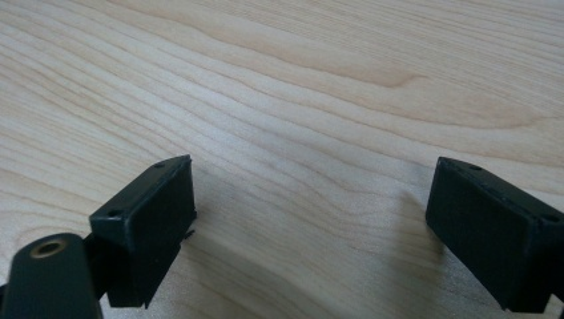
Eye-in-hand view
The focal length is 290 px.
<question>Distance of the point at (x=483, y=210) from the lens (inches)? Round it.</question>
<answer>Estimated at 3 inches.</answer>
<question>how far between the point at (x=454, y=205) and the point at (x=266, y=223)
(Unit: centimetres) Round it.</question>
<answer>About 6 centimetres apart.</answer>
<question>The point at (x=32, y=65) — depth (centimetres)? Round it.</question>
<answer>The depth is 14 centimetres.</answer>
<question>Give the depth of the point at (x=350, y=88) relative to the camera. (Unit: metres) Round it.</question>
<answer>About 0.13 metres from the camera.</answer>
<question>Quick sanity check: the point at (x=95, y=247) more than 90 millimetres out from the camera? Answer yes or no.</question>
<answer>No.</answer>
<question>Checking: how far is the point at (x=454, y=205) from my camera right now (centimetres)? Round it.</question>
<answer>It's about 8 centimetres away.</answer>
